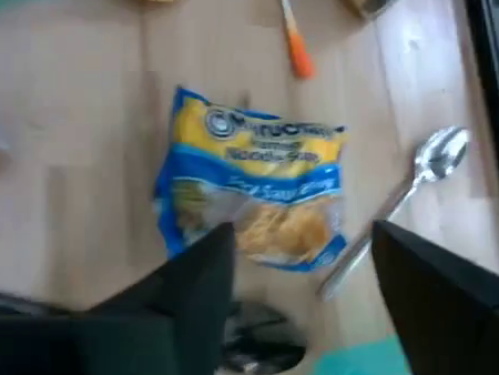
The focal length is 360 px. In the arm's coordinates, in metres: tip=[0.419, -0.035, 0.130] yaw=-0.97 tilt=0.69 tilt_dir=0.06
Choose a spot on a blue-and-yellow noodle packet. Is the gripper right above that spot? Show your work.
Blue-and-yellow noodle packet: pixel (252, 188)
Where the gripper would land: (209, 251)
Offset right in the image: about 0.016 m
Offset up in the image: about 0.036 m
Image right, in the arm's axes = (cos(yaw), sin(yaw)) = (cos(-0.97), sin(-0.97)) = (0.565, -0.825)
Image up, in the arm's axes = (-sin(yaw), cos(yaw)) = (0.825, 0.565)
Move = offset right * image right + offset up * image up = 0.016 * (0.565, -0.825) + 0.036 * (0.825, 0.565) = (0.039, 0.007) m
Goal = tip + move = (0.419, -0.035) + (0.039, 0.007) = (0.458, -0.028) m
Length of the move = sqrt(0.039^2 + 0.007^2) = 0.040 m
Lined up (within 0.02 m)? 0.040 >= 0.02, so no
